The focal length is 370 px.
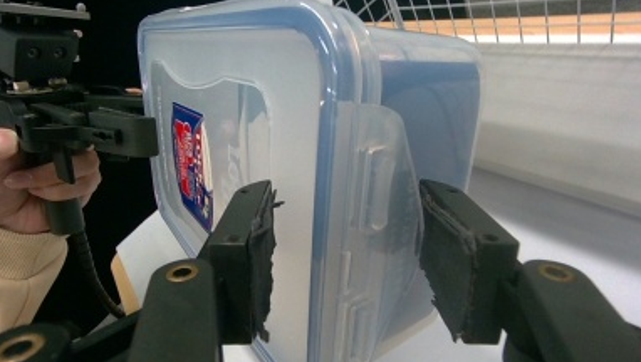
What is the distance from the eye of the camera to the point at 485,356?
22.2 cm

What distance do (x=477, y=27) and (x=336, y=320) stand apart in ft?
1.474

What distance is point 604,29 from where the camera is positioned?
33.3cm

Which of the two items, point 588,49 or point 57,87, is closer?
point 57,87

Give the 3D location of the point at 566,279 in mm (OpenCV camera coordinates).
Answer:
(43, 17, 64)

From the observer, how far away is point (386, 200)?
88mm

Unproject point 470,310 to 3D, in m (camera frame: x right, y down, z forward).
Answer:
(0.030, 0.026, 0.072)

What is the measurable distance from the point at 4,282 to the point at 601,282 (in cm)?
46.0

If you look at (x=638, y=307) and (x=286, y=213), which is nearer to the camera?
(x=286, y=213)

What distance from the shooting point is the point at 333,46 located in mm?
74

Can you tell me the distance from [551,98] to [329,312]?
0.309 m

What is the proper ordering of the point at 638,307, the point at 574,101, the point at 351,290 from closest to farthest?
the point at 351,290, the point at 638,307, the point at 574,101

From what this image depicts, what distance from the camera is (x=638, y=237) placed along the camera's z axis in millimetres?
226

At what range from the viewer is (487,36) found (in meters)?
0.414

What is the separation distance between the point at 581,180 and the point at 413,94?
0.223 metres

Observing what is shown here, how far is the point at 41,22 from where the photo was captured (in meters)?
0.255

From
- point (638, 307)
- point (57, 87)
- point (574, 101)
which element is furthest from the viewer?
point (574, 101)

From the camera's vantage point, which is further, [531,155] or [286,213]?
[531,155]

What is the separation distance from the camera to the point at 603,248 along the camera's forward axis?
231mm

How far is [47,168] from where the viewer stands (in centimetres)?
26.7

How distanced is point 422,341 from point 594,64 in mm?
271

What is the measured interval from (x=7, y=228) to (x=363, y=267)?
356 millimetres

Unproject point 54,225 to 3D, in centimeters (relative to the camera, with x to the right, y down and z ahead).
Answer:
(-22.3, 3.7, 29.9)
